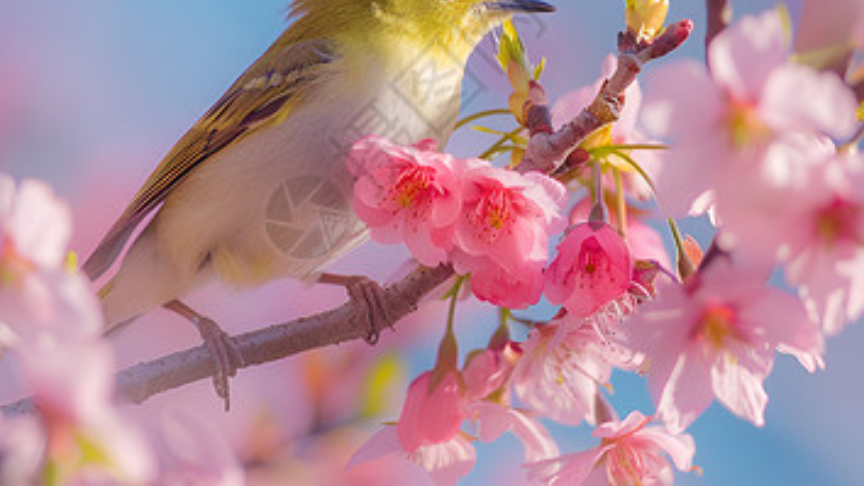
The thin twig at column 416, row 279 appears at a camera distance of 0.35 m.
